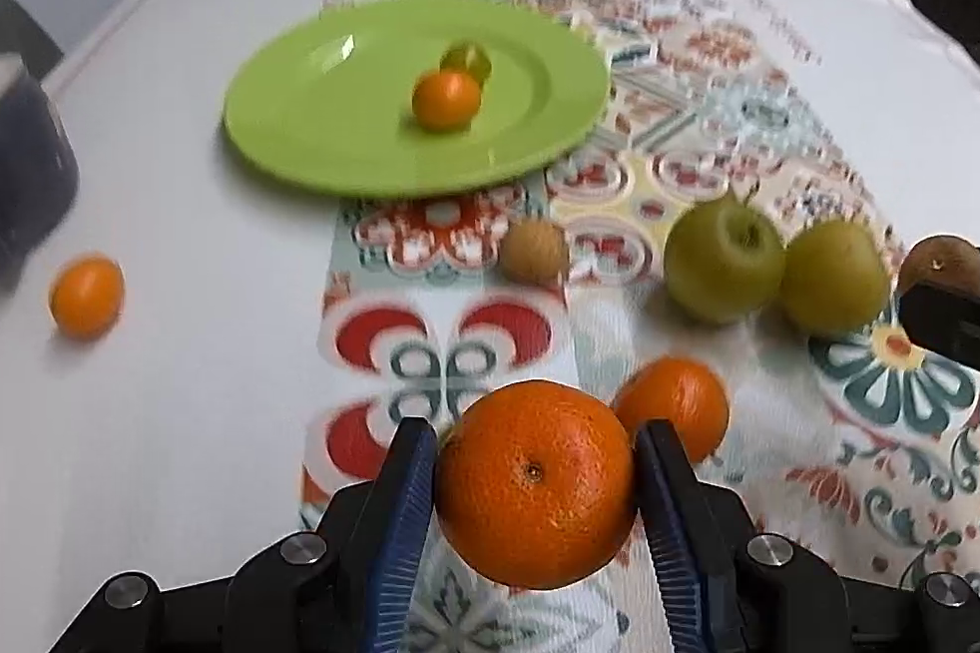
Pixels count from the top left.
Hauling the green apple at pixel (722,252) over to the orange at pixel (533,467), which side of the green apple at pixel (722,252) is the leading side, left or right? left
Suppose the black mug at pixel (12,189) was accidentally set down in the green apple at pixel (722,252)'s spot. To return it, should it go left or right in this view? left
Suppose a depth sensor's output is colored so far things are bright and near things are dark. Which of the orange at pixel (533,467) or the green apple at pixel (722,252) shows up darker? the orange
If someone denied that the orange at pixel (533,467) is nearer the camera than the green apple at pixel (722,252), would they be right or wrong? wrong
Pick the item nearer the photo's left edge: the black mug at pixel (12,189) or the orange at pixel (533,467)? the black mug
